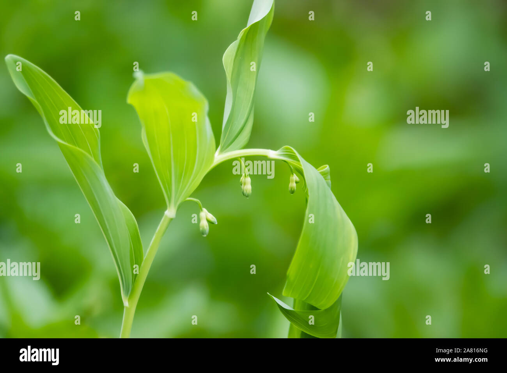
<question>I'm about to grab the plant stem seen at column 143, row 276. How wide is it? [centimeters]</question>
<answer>0.3</answer>
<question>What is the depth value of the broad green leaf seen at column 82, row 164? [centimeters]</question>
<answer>17.1</answer>
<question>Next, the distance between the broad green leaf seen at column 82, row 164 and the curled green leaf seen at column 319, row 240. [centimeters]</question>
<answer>8.5</answer>
